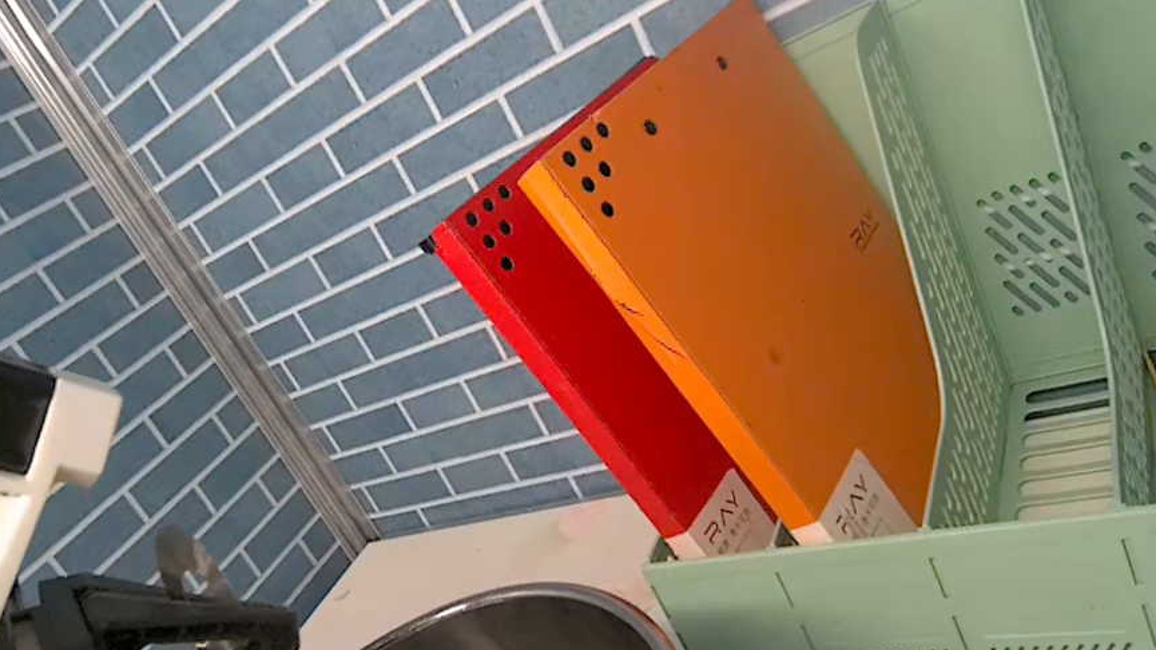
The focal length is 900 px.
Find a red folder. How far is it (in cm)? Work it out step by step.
Pixel: (527, 282)
Edge pixels: (491, 182), (701, 555)
Apparent size = sqrt((701 - 491)^2 + (555 - 182)^2) = 428 px
True size: about 22.7 cm
Depth = focal length * true size / apparent size = 900 * 22.7 / 428 = 47.7 cm
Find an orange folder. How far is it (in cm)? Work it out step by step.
Pixel: (723, 221)
Edge pixels: (630, 87), (930, 481)
Apparent size = sqrt((930 - 630)^2 + (481 - 87)^2) = 495 px
True size: about 26.6 cm
Depth = focal length * true size / apparent size = 900 * 26.6 / 495 = 48.4 cm
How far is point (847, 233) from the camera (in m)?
0.521
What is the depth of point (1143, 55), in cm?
48.0
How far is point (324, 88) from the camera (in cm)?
79.1
